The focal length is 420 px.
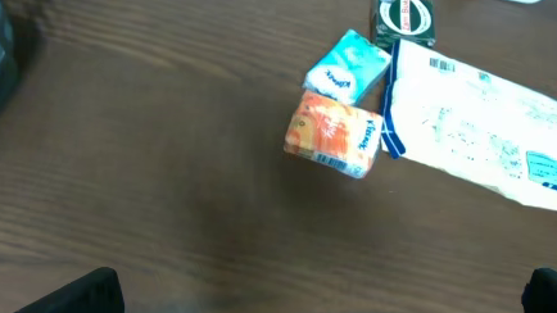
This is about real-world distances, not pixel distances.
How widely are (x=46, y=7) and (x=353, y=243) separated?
1.149 ft

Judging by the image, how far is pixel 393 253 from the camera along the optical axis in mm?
332

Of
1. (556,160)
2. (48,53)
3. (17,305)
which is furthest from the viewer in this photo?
(48,53)

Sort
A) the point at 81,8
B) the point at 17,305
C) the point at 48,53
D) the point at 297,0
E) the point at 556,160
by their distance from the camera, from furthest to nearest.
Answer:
the point at 297,0
the point at 81,8
the point at 48,53
the point at 556,160
the point at 17,305

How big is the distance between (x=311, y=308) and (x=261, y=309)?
3.7cm

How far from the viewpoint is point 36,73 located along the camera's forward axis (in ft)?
1.22

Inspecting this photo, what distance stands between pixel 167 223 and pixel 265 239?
7.4 cm

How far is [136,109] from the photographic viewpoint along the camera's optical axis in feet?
1.20

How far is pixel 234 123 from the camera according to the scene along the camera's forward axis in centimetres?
36.9

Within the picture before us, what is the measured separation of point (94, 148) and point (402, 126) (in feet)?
0.82

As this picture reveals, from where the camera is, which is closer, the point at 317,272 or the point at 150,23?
the point at 317,272

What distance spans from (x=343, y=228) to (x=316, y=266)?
0.124 feet

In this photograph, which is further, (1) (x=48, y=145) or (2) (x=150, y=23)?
(2) (x=150, y=23)

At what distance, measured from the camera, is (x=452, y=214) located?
0.35 m

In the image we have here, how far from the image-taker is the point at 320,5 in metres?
0.44

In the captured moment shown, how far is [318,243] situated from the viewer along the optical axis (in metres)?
0.33

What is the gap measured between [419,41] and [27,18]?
14.39 inches

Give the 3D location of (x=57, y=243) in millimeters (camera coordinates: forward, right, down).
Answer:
(313, -156, 61)

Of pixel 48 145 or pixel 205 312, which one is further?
pixel 48 145

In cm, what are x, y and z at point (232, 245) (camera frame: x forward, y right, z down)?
(32.4, -3.4, 6.8)

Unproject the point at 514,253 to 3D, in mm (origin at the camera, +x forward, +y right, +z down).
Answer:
(342, 203, 84)

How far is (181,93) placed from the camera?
377 millimetres

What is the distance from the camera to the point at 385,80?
1.318ft
